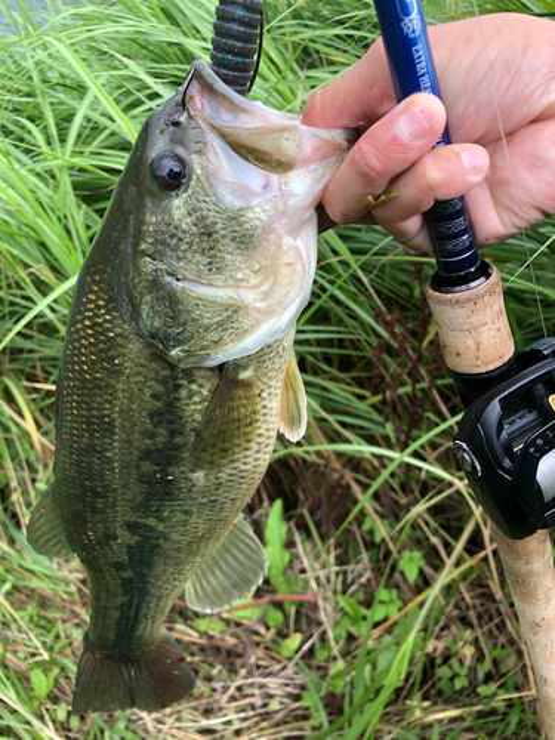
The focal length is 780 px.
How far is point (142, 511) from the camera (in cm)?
32.0
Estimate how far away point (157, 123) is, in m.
0.269
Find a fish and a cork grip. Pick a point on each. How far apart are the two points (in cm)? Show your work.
Fish: at (182, 378), depth ≈ 29.8 cm
Cork grip: at (472, 327), depth ≈ 28.0 cm
Difference in the image plane ≈ 10.8 cm
Depth difference = 29.8 - 28.0 = 1.8 cm
Straight-line distance = √(difference in the image plane² + depth difference²) = √(10.8² + 1.8²) = 10.9 cm
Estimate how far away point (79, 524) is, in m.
0.331
